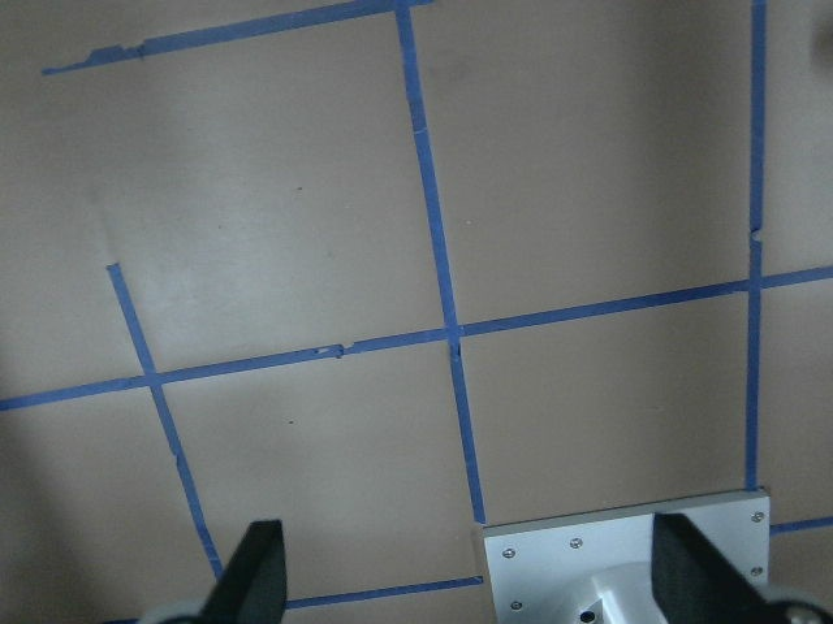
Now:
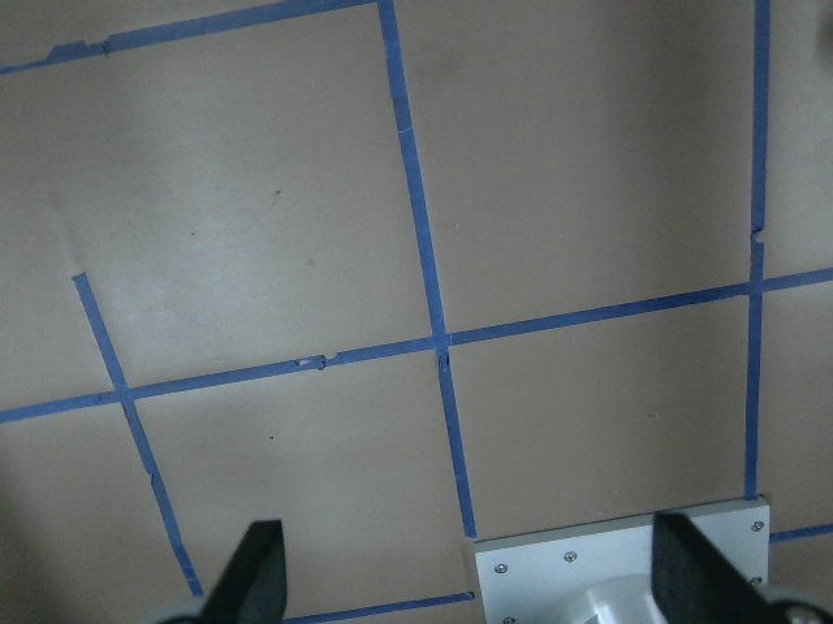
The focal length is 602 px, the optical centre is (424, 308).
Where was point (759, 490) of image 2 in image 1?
[759, 482]
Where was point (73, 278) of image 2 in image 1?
[107, 268]
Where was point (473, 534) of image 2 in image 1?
[482, 520]
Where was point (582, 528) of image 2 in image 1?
[586, 515]
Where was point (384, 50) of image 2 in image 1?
[401, 55]
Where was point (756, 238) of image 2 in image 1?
[755, 237]
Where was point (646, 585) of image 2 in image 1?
[647, 574]
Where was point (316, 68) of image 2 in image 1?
[338, 72]
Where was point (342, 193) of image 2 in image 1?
[361, 190]
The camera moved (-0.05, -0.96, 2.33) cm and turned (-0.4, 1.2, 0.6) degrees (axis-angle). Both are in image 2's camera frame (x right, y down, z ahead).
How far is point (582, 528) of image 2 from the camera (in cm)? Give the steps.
Same point in image 1: (586, 515)
Lens distortion: small
With the camera's turn undone = (586, 515) rotated by (0.4, -1.2, -0.6) degrees = (574, 508)
Disparity in y = 508 − 528 = -20 px
Pixels from centre = 508 − 308 = 200 px
Depth = (focal length × move down − pixels from centre × move ahead) / disparity = (602 × (-0.96) − 200 × 2.33) / (-20) = (-577.92 − 466) / (-20) = -1043.92 / (-20) = 52.2 cm
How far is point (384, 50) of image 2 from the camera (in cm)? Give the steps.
Same point in image 1: (401, 55)
Lens distortion: small
With the camera's turn undone = (401, 55) rotated by (0.4, -1.2, -0.6) degrees = (386, 50)
Disparity in x = 386 − 384 = 2 px, too small to triangulate
Estimated depth ≈ 38.3 cm
